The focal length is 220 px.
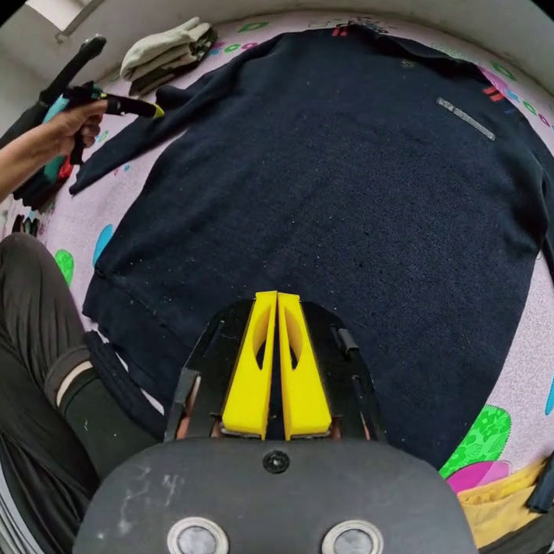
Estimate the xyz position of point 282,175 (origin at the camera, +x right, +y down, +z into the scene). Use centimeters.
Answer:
(0.7, -12.4, 25.4)

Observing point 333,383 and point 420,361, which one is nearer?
point 333,383

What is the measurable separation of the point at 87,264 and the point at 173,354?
0.271 meters

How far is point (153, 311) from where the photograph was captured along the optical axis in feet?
0.835

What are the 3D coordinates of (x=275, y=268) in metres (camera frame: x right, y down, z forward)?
(-0.002, -0.009, 0.232)

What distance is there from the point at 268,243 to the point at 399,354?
0.589ft

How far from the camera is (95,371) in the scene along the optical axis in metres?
0.233

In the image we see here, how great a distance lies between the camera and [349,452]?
0.042 meters

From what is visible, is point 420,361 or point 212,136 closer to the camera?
point 420,361

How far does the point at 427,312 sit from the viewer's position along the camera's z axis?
0.189m

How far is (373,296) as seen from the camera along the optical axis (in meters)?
0.205

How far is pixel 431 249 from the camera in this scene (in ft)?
0.656

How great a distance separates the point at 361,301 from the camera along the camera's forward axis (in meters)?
0.206

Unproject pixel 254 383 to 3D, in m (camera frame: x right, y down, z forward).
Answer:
(-0.007, 0.035, 0.068)

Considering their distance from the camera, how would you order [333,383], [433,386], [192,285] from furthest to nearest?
[192,285] > [433,386] > [333,383]

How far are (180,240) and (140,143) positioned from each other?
279 mm

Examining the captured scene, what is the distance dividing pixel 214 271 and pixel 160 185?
181 millimetres

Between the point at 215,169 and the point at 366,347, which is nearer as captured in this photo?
the point at 366,347

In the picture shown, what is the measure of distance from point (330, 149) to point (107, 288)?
380mm

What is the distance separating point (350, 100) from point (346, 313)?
1.021 feet

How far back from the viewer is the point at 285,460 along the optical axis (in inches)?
1.66

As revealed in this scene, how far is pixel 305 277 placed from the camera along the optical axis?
0.733 feet

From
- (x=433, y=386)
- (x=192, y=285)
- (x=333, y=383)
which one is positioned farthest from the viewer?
(x=192, y=285)
